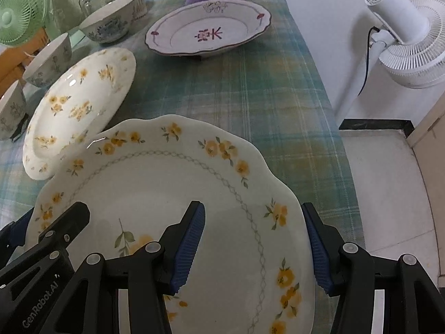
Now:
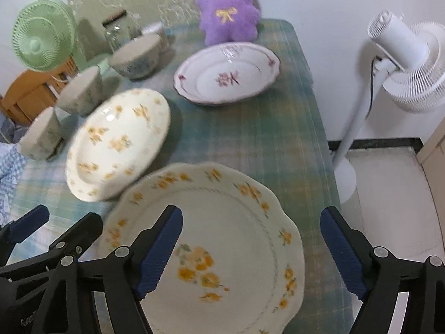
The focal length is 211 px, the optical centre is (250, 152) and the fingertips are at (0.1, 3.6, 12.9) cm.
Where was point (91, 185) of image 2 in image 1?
[44, 160]
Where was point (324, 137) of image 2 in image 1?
[325, 96]
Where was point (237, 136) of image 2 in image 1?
[217, 92]
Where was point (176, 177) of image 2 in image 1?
[126, 138]
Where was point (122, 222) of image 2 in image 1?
[57, 197]
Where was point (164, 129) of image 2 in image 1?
[127, 84]
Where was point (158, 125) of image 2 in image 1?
[121, 81]
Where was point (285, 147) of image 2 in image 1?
[279, 105]
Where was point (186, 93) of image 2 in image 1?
[157, 47]
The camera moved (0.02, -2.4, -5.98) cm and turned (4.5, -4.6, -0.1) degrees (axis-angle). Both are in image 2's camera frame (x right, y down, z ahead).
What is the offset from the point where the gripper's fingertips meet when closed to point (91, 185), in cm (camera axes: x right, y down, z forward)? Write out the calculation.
Same point in image 1: (44, 160)
Lens distortion: too large to triangulate
Depth by eye ≈ 21.9 cm
Right of the camera ≈ -21.2 cm
Down from the camera ≈ 4.4 cm
Offset = (right, down, depth) - fingertips = (-21.2, 4.4, 21.9) - (0.1, 3.6, 12.9) = (-21.3, 0.8, 9.0) cm
Between the fingers? no
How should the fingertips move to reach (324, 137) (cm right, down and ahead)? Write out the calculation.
Same point in image 1: (325, 96)
Lens distortion: too large to triangulate
Depth by eye ≈ 26.3 cm
Right of the camera ≈ 9.6 cm
Down from the camera ≈ -2.0 cm
Offset = (right, down, depth) - fingertips = (9.6, -2.0, 26.3) - (0.1, 3.6, 12.9) = (9.5, -5.6, 13.4) cm
Between the fingers? no
